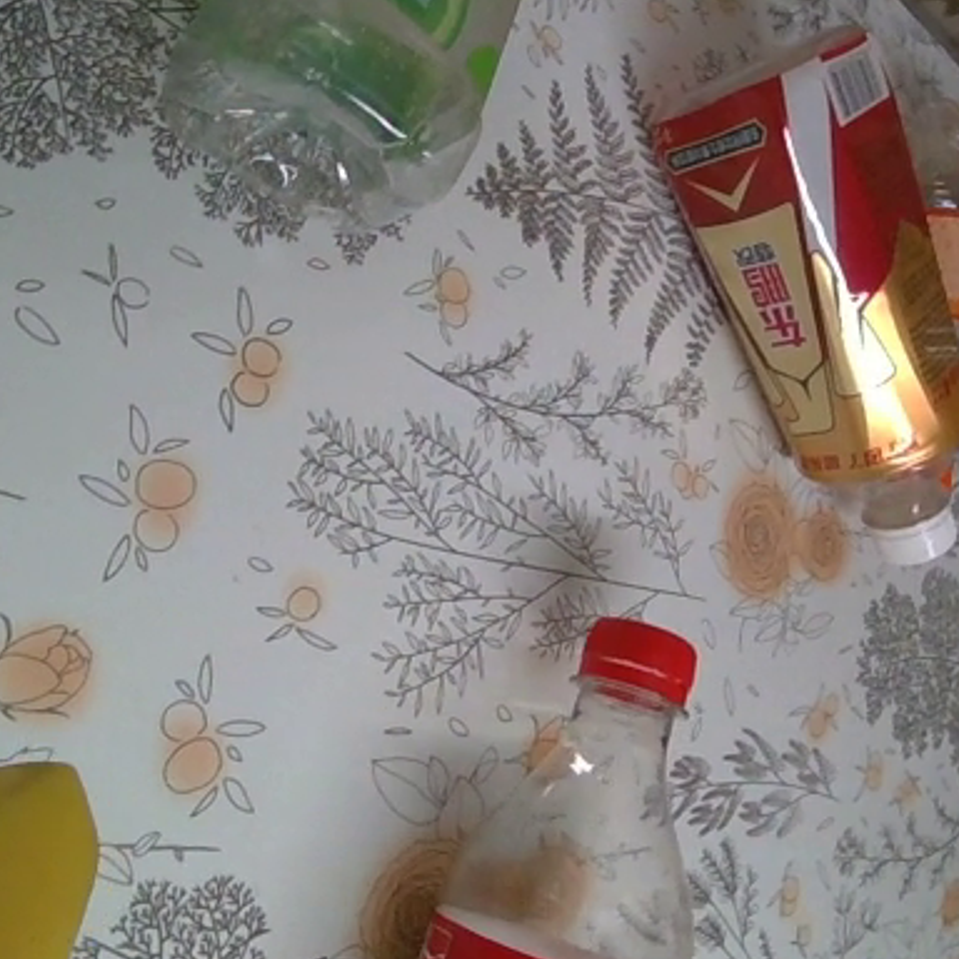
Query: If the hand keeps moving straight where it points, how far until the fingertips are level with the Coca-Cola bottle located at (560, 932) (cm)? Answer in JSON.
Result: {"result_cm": 7.7}
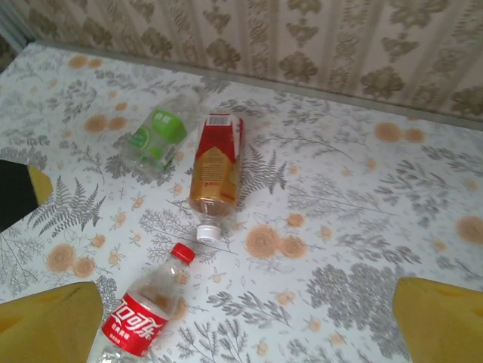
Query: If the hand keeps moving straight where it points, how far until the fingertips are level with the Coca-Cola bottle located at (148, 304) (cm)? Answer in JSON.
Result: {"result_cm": 17.1}
